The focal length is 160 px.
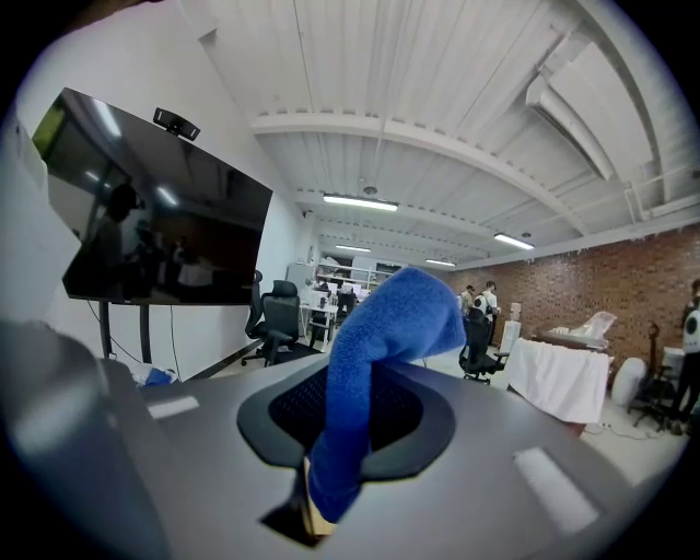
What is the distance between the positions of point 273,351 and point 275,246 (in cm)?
184.2

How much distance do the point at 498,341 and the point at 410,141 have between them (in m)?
4.822

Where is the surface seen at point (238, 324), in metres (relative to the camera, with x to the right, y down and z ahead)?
(-1.441, 0.614, 1.838)

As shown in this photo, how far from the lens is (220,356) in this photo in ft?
4.830

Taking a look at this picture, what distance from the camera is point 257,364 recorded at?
5.820 feet

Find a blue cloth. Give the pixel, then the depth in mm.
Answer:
(377, 349), 85 mm

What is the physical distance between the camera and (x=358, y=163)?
2.044 m

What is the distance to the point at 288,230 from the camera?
3006mm

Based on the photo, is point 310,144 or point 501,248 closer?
point 310,144

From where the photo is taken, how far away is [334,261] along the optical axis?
14.823ft

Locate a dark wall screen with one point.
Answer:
(152, 212)

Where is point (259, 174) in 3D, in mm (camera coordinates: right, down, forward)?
(-1177, -1314, 1767)

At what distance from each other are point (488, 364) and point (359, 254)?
3.732 meters

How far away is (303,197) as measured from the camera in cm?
298.6

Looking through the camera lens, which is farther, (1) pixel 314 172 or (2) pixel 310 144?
(1) pixel 314 172

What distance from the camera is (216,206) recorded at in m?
0.617

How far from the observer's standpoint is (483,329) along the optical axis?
158.0 cm

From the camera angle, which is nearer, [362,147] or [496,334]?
[362,147]

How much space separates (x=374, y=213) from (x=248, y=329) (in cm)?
314.5
